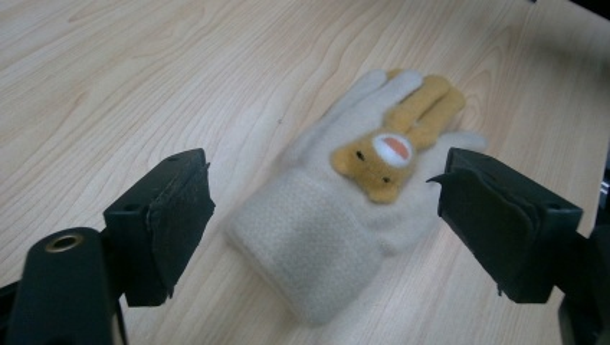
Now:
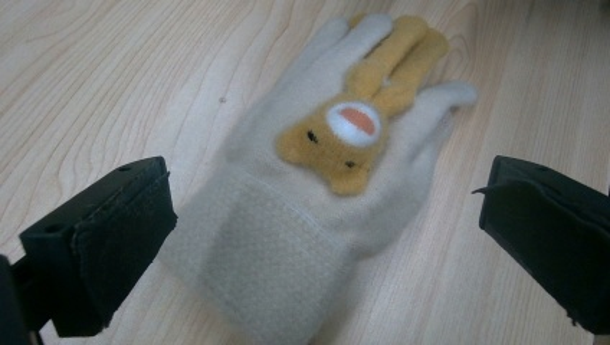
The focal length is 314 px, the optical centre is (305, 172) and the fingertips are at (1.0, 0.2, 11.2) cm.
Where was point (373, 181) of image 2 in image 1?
[402, 196]
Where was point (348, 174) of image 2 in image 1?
[384, 187]
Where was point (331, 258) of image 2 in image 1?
[365, 249]
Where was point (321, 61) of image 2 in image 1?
[365, 101]
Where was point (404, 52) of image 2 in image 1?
[431, 103]
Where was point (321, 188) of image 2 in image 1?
[361, 196]
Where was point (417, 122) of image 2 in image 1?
[438, 157]
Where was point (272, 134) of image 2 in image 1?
[328, 150]
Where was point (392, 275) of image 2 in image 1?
[405, 279]
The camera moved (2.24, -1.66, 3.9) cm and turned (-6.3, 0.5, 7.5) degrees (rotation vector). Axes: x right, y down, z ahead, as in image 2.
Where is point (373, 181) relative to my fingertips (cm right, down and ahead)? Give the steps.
Match in image 1: (402, 196)
Lens distortion: small
Corrected for the turn = (402, 196) rotated by (6.3, -0.5, -7.5) degrees = (399, 149)
Parallax in y = 149 − 181 = -32 px
Pixels from centre = 149 − 172 = -23 px
Depth = (focal length × move down − pixels from centre × move ahead) / parallax = (314 × (-1.66) − (-23) × 3.9) / (-32) = (-521.24 − (-89.7)) / (-32) = -431.54 / (-32) = 13.5 cm
Right of the camera = (x − centre x) × depth / focal length = (373 − 305) × 13.5 / 314 = 2.9 cm
Down from the camera = (y − centre y) × depth / focal length = (181 − 172) × 13.5 / 314 = 0.4 cm
From the fingertips = (right, down, depth) − fingertips = (2.9, 0.4, 13.5) − (1.0, 0.2, 11.2) = (1.9, 0.2, 2.3) cm
If I closed now, would that point be between the fingertips? no
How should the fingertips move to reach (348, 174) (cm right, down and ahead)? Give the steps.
Match in image 1: (384, 187)
Lens distortion: small
Corrected for the turn = (384, 187) rotated by (6.3, -0.5, -7.5) degrees = (380, 142)
Parallax in x = 380 − 348 = 32 px
Pixels from centre = 380 − 305 = 75 px
Depth = (focal length × move right − pixels from centre × move ahead) / parallax = (314 × 2.24 − 75 × 3.9) / 32 = (703.36 − 292.5) / 32 = 410.86 / 32 = 12.8 cm
Right of the camera = (x − centre x) × depth / focal length = (348 − 305) × 12.8 / 314 = 1.8 cm
Down from the camera = (y − centre y) × depth / focal length = (174 − 172) × 12.8 / 314 = 0.1 cm
From the fingertips = (right, down, depth) − fingertips = (1.8, 0.1, 12.8) − (1.0, 0.2, 11.2) = (0.8, -0.1, 1.6) cm
If I closed now, would that point be between the fingertips? no
